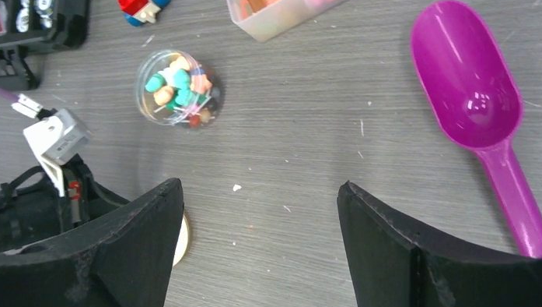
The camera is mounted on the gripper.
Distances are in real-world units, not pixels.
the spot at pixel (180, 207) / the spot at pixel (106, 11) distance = 46.4 cm
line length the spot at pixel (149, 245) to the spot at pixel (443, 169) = 27.6 cm
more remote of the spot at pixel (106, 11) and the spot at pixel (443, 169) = the spot at pixel (106, 11)
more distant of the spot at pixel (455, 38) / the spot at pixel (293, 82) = the spot at pixel (293, 82)
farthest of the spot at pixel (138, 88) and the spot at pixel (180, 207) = the spot at pixel (138, 88)
